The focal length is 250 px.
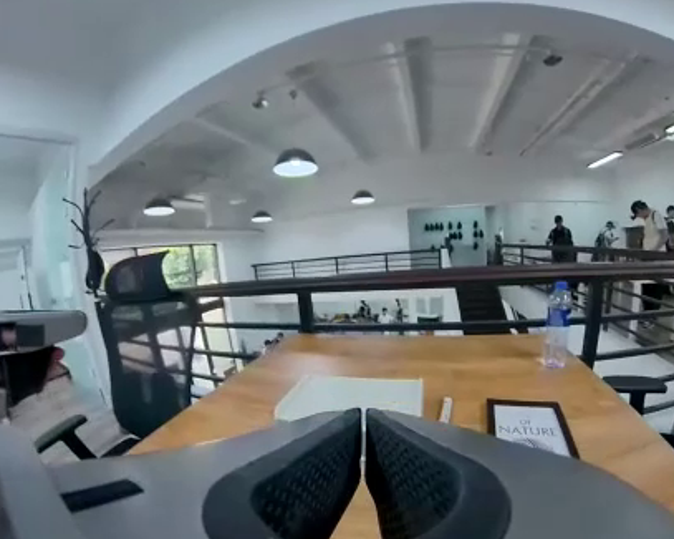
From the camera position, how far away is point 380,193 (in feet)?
19.644

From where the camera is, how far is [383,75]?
3278 millimetres

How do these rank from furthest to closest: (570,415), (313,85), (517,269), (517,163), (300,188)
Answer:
(300,188) > (517,163) > (313,85) > (517,269) > (570,415)

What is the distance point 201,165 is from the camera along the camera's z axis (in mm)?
4805

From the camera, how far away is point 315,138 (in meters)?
4.863

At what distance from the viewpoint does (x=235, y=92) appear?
1.329m

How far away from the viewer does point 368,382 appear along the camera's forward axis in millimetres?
461

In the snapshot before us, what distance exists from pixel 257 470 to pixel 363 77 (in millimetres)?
4469

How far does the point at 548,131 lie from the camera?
344.2cm

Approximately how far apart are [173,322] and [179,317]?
34mm

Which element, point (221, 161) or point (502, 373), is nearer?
point (502, 373)

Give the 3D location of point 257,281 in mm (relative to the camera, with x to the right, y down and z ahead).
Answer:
(-401, 56, 1238)

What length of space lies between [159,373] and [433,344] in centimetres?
95.0

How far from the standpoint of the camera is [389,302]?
5666 mm

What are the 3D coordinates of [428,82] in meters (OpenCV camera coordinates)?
(1.371, -3.045, 3.326)

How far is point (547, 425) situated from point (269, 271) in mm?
7467

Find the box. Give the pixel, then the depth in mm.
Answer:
[351, 397], 422 mm
